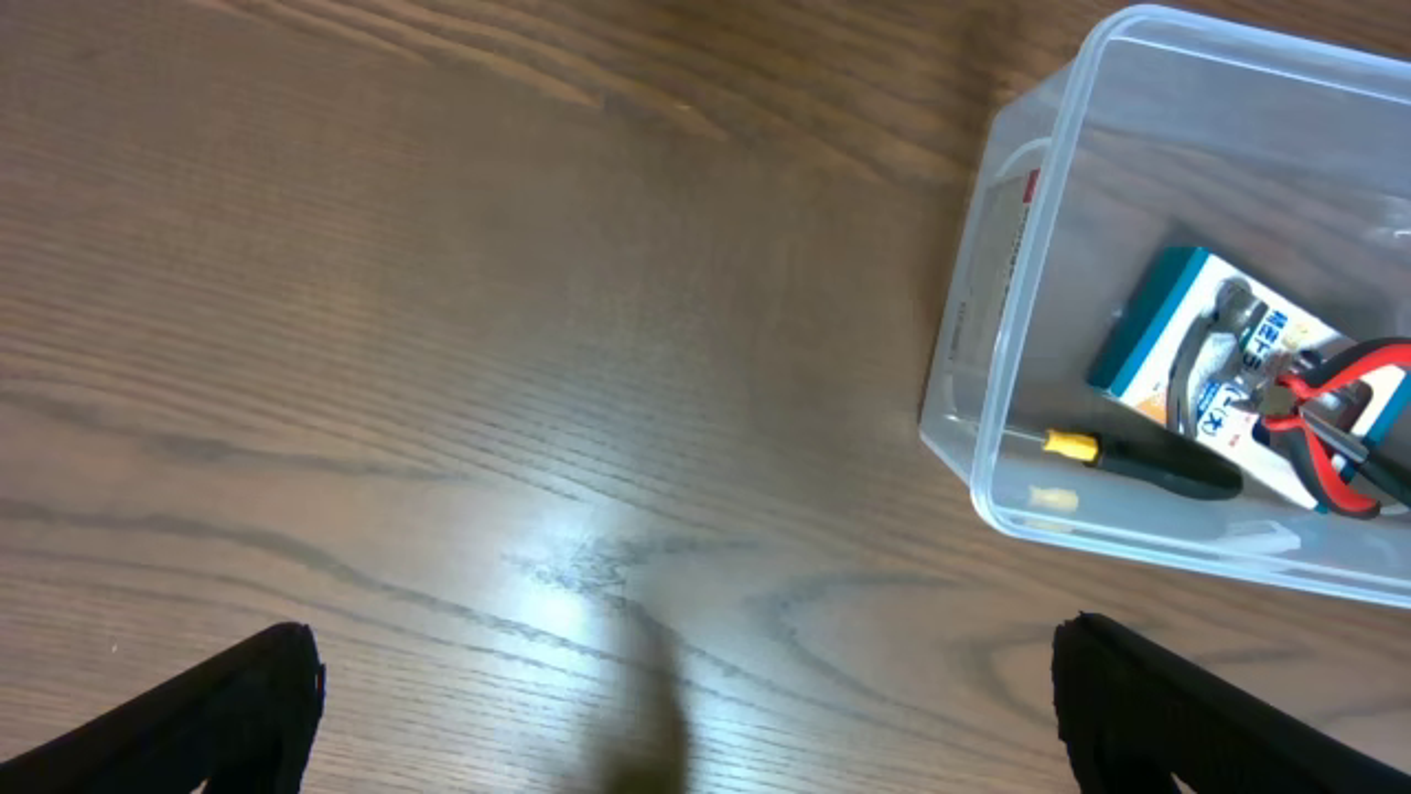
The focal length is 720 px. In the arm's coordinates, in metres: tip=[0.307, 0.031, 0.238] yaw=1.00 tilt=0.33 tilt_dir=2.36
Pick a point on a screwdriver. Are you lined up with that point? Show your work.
Screwdriver: pixel (1178, 464)
Going straight down, the gripper lands at: (671, 396)
Error right in the picture: about 0.253 m
Error up in the picture: about -0.033 m
Picture right, in the arm's axes = (cos(yaw), sin(yaw)) = (cos(1.00), sin(1.00)) = (0.540, 0.841)
Picture up, in the arm's axes = (-sin(yaw), cos(yaw)) = (-0.841, 0.540)
Move = error right * picture right + error up * picture up = 0.253 * (0.540, 0.841) + (-0.033) * (-0.841, 0.540) = (0.164, 0.195) m
Target = tip + move = (0.307, 0.031) + (0.164, 0.195) = (0.471, 0.226) m
Distance to move = sqrt(0.164^2 + 0.195^2) = 0.255 m
Lined up (within 0.02 m)? 0.255 >= 0.02, so no
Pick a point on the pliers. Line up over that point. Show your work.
Pliers: pixel (1310, 440)
Going straight down, the gripper lands at: (671, 396)
Error right in the picture: about 0.285 m
Error up in the picture: about -0.012 m
Picture right, in the arm's axes = (cos(yaw), sin(yaw)) = (cos(1.00), sin(1.00)) = (0.540, 0.841)
Picture up, in the arm's axes = (-sin(yaw), cos(yaw)) = (-0.841, 0.540)
Move = error right * picture right + error up * picture up = 0.285 * (0.540, 0.841) + (-0.012) * (-0.841, 0.540) = (0.164, 0.233) m
Target = tip + move = (0.307, 0.031) + (0.164, 0.233) = (0.471, 0.264) m
Distance to move = sqrt(0.164^2 + 0.233^2) = 0.285 m
Lined up to begin with (within 0.02 m)? 0.285 >= 0.02, so no
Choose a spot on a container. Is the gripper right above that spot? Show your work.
Container: pixel (1213, 135)
Going straight down, the gripper lands at: (671, 396)
Error right in the picture: about 0.249 m
Error up in the picture: about 0.124 m
Picture right, in the arm's axes = (cos(yaw), sin(yaw)) = (cos(1.00), sin(1.00)) = (0.540, 0.841)
Picture up, in the arm's axes = (-sin(yaw), cos(yaw)) = (-0.841, 0.540)
Move = error right * picture right + error up * picture up = 0.249 * (0.540, 0.841) + 0.124 * (-0.841, 0.540) = (0.030, 0.276) m
Target = tip + move = (0.307, 0.031) + (0.030, 0.276) = (0.337, 0.307) m
Distance to move = sqrt(0.030^2 + 0.276^2) = 0.278 m
Lined up (within 0.02 m)? 0.278 >= 0.02, so no
